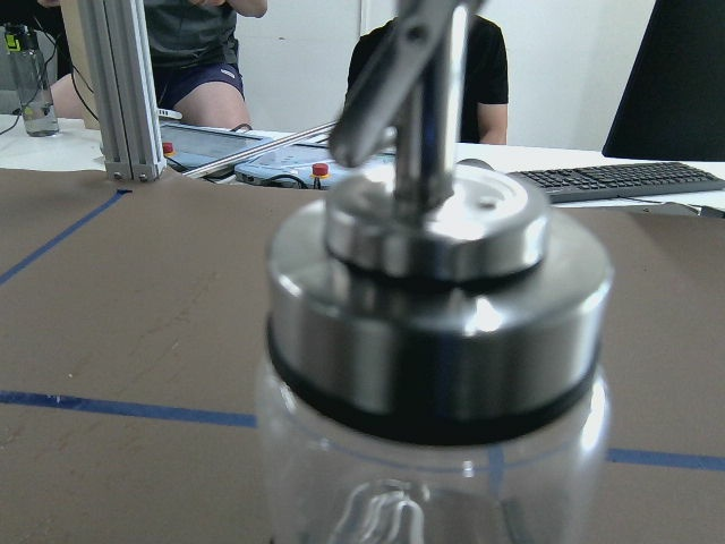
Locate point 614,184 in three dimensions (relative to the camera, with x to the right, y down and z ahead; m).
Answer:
(0.482, -0.166, 1.007)

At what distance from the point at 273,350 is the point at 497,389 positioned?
120mm

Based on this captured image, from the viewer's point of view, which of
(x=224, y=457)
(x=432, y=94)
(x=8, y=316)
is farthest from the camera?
(x=8, y=316)

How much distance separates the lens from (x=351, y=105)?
0.217 metres

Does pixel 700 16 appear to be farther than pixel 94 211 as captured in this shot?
Yes

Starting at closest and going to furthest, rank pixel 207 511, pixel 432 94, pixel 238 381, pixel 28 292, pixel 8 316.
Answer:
pixel 432 94, pixel 207 511, pixel 238 381, pixel 8 316, pixel 28 292

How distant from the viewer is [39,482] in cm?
26.7

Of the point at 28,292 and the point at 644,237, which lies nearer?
the point at 28,292

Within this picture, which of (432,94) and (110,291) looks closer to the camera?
(432,94)

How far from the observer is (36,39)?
1.147 m

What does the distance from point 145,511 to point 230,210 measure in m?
0.391

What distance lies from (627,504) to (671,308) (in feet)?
0.767

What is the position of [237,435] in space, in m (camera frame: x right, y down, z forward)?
(-0.072, 0.095, 0.300)

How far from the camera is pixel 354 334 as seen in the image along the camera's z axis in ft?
0.776

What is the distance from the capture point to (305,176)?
3.073ft

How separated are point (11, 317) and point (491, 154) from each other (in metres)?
1.021

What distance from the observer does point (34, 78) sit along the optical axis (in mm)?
1159

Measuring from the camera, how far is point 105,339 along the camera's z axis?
37.4 cm

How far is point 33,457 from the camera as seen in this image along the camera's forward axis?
0.280 m

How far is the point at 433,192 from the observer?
10.36 inches

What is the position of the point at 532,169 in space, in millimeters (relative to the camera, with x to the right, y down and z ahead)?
(358, -214, 1109)

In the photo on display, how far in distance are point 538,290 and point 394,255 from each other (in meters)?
0.089

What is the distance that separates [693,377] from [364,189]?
272 millimetres
